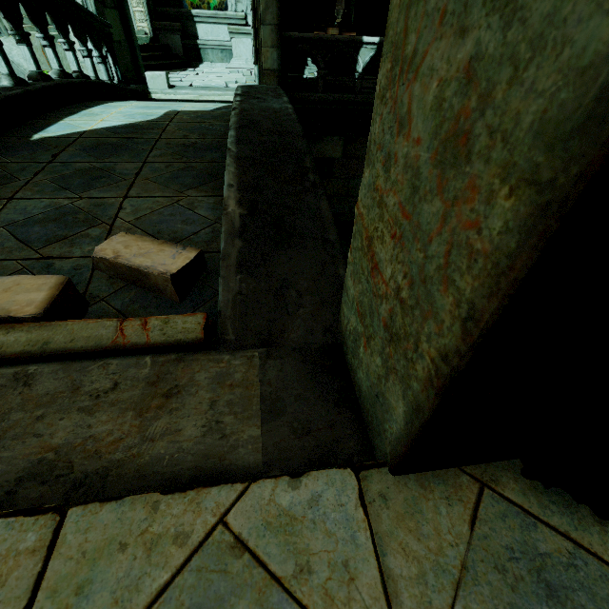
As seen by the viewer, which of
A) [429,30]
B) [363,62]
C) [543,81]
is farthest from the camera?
[363,62]

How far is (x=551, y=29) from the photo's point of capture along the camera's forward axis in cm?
40

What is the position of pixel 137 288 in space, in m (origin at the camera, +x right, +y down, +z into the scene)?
(-1.13, -0.11, 2.06)

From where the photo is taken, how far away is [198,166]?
3.22 meters

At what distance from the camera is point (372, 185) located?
3.35 ft

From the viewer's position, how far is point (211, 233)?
8.04 feet

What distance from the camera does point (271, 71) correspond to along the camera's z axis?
25.3 feet

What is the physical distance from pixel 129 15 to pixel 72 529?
479 inches

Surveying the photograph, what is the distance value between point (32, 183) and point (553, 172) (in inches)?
150

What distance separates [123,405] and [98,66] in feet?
30.8

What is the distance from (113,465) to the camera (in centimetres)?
110

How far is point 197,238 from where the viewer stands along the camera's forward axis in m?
2.40

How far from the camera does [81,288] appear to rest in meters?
2.03

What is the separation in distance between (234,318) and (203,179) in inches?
79.9

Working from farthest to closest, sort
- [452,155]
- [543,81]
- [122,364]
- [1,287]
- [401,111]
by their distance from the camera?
[1,287] → [122,364] → [401,111] → [452,155] → [543,81]

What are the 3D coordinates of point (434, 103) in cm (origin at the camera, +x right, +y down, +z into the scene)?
(27, -42, 64)

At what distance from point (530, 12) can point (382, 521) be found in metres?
1.18

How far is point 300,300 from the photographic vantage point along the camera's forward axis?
5.62 ft

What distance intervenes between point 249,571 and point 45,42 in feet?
24.6

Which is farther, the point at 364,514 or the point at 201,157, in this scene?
the point at 201,157

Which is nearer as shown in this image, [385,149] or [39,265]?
[385,149]

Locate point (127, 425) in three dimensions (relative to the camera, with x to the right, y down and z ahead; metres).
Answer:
(-0.70, 0.48, 1.21)

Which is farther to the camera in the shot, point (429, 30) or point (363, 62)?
point (363, 62)
